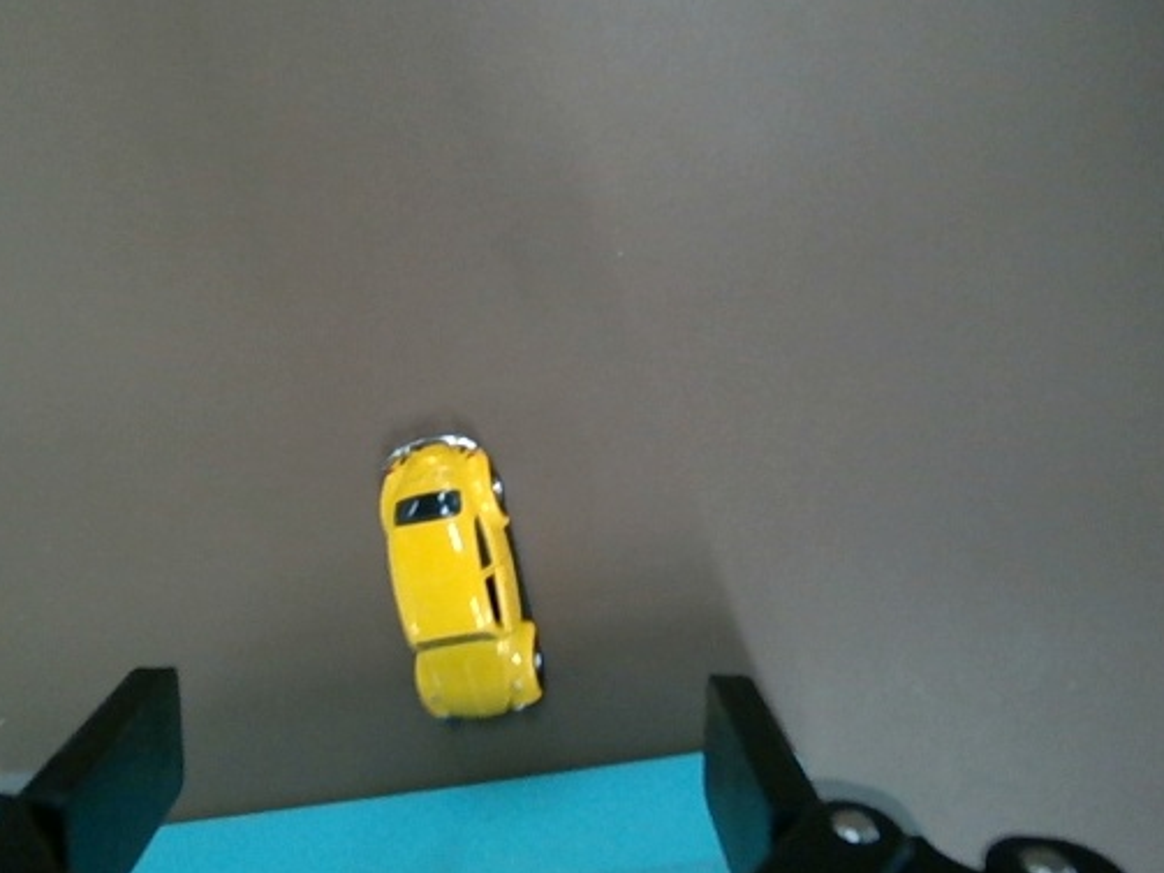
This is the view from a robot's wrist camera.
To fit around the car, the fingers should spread 47 mm.
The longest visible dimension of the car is 108 mm.
